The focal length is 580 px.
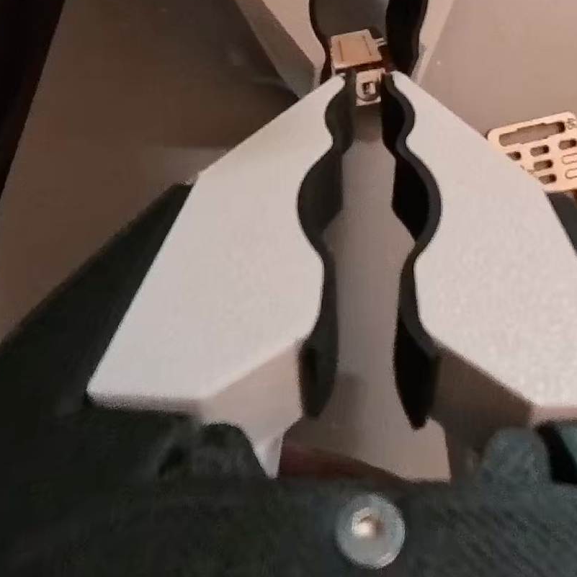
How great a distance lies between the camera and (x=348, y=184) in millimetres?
174

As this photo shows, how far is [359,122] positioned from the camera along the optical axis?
16.9 cm

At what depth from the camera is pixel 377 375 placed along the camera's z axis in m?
0.18

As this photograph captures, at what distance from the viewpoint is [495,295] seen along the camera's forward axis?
0.08 metres

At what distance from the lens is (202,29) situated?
0.549ft

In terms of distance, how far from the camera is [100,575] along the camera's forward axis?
58mm
